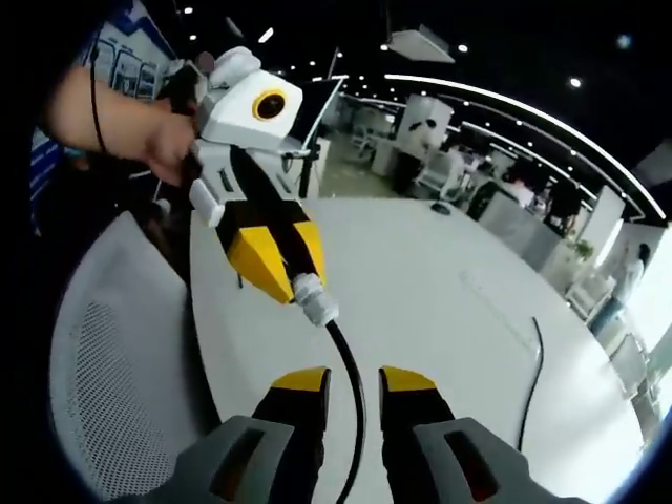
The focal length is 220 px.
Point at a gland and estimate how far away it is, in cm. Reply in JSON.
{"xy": [315, 300], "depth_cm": 11.4}
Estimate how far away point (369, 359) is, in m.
0.290
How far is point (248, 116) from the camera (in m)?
0.127
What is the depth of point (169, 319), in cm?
22.8
